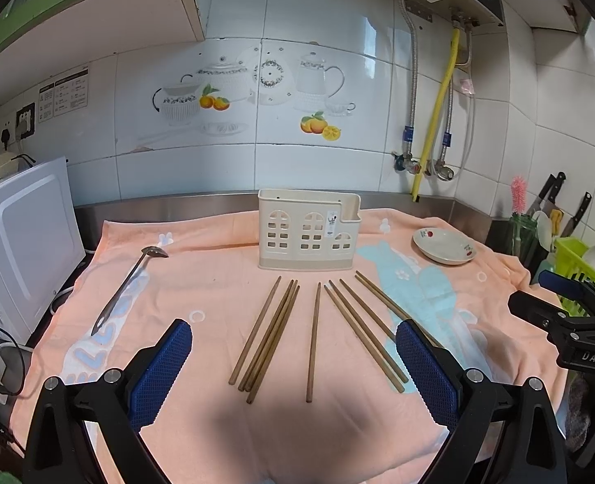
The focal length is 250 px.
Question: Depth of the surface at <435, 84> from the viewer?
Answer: 54.5cm

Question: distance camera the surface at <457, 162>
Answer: 67.9cm

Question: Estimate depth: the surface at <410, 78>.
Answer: 52.8cm

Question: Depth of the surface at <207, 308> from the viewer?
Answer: 37.3cm

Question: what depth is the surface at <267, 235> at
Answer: 46.3cm

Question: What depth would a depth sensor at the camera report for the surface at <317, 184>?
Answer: 61.0cm

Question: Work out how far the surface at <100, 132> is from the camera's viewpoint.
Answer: 40.4cm

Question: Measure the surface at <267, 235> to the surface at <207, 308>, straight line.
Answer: 17.1cm

